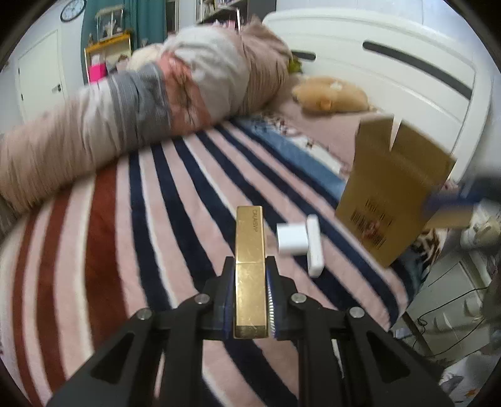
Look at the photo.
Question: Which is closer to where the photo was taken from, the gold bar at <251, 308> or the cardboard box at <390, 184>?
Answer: That's the gold bar.

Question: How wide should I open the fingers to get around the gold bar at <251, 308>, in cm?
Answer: Around 1.6 centimeters, I'd say.

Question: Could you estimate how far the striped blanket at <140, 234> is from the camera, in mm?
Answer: About 279 millimeters.

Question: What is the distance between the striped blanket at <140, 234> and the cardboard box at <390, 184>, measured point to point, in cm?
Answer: It comes to 37.1 centimeters.

